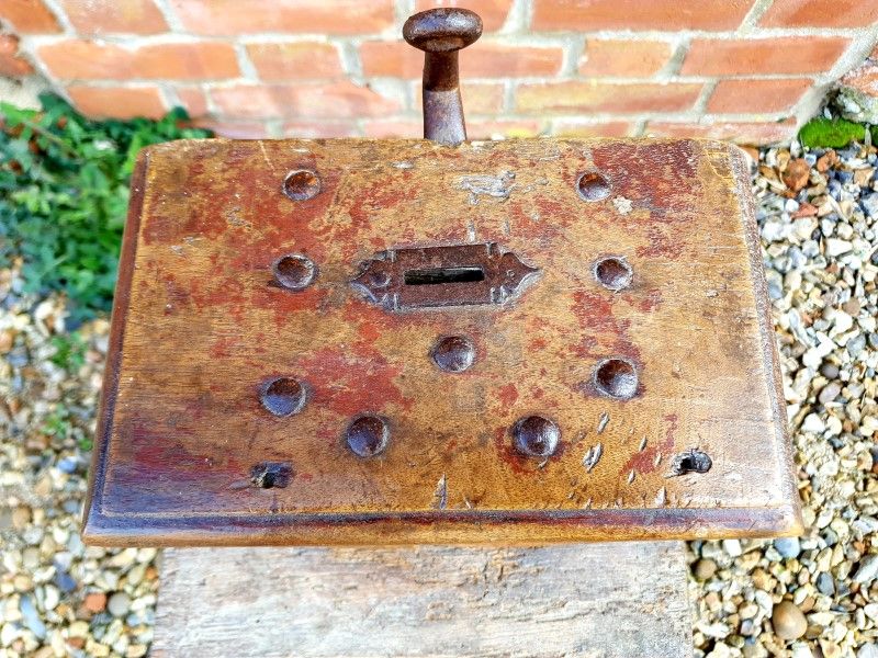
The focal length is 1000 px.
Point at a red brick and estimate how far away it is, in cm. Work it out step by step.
Location: (139, 60)
Endpoints: (43, 60), (236, 63)
Apparent size = √((236 - 43)² + (63 - 60)²) = 193 px
Physical size ≈ 21.0 cm
Depth = focal length × physical size / apparent size = 1000 × 21.0 / 193 = 108.8 cm
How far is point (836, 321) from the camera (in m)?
1.16
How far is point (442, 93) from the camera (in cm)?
85.1
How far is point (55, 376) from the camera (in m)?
1.18
